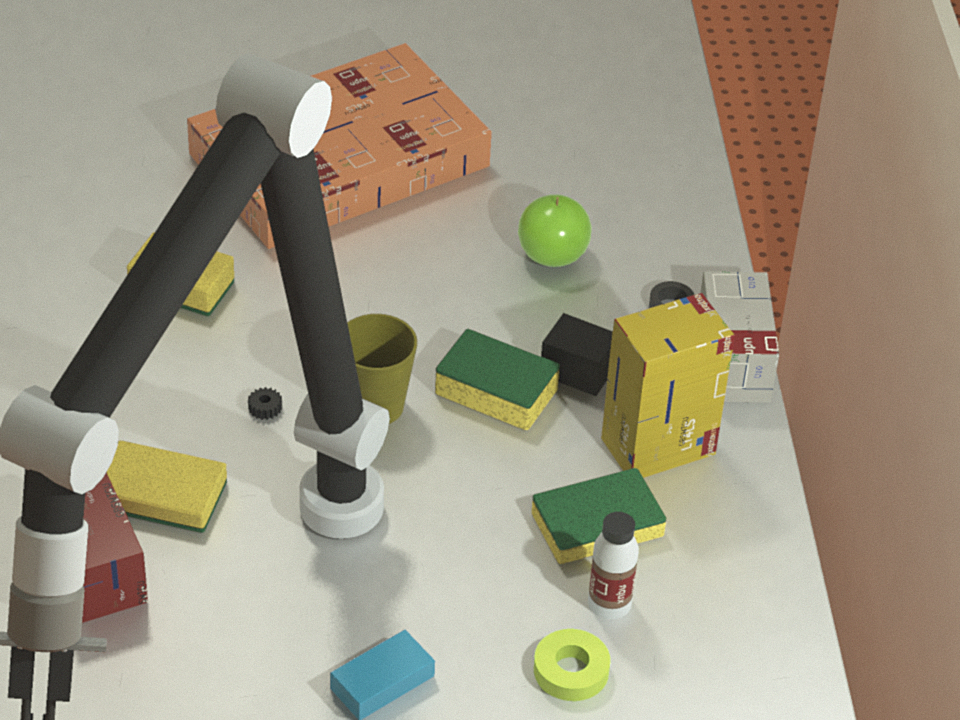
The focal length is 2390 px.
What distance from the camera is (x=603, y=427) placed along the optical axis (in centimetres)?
243.5

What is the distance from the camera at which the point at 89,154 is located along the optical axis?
8.989 ft

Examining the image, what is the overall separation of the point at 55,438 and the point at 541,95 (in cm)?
116.8

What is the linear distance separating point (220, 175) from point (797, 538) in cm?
78.8

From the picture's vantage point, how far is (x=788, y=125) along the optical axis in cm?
396.2

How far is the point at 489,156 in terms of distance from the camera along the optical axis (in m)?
2.742

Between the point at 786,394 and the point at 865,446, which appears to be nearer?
the point at 865,446

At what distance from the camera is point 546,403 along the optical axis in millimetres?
2477

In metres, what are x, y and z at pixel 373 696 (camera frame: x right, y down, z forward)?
(-0.097, 0.306, 2.173)

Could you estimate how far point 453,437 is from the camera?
244.3cm

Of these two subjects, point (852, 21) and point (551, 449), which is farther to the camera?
point (852, 21)

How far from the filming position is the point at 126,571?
7.310 feet

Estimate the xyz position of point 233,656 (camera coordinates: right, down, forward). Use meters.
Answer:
(-0.230, 0.277, 2.230)

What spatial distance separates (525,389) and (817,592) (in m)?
0.365

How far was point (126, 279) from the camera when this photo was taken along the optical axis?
185.9 centimetres

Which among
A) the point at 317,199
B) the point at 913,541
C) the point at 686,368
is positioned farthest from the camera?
the point at 913,541

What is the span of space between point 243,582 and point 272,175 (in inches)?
20.32
